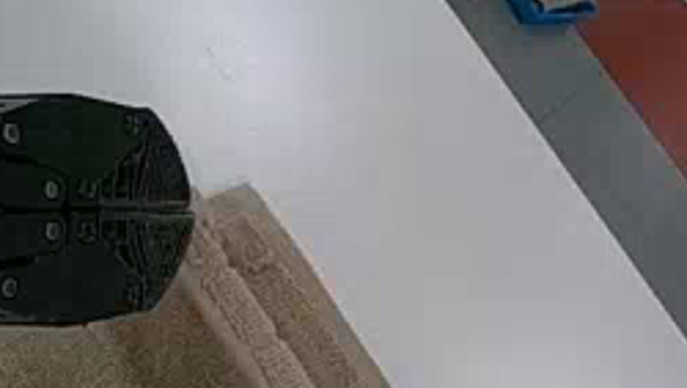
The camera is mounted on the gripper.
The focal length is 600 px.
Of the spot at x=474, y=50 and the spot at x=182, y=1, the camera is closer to the spot at x=182, y=1.
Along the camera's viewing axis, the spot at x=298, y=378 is 10.1 inches out.
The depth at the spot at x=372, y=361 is 11.0 inches.
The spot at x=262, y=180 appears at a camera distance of 11.6 inches.
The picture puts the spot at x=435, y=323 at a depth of 12.1 inches.
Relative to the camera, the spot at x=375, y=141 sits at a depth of 13.2 inches.
